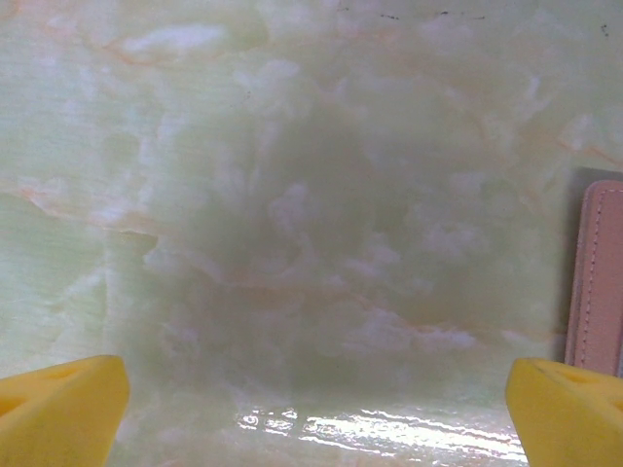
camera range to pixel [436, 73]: 0.118 metres.
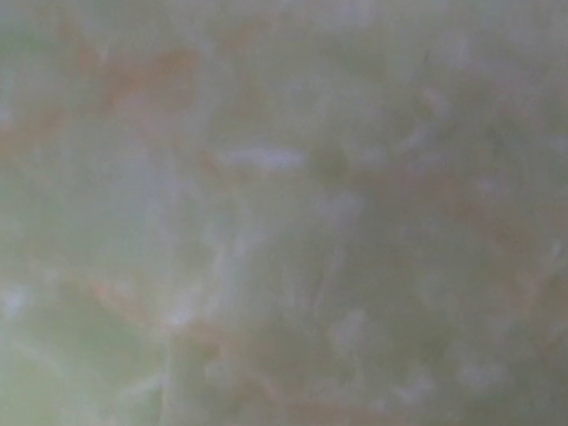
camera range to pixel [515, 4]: 0.240 metres.
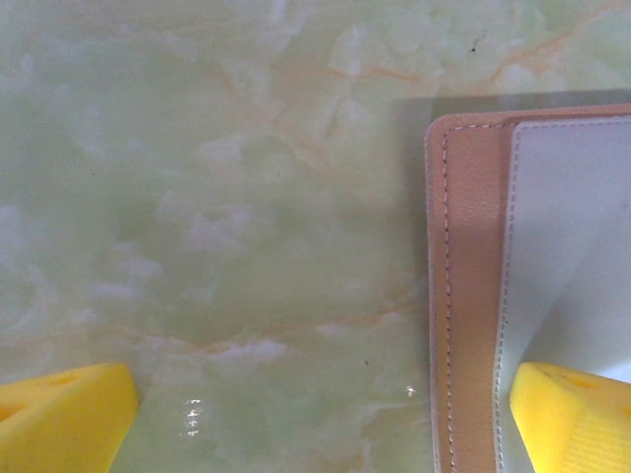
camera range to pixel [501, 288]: 0.091 metres.
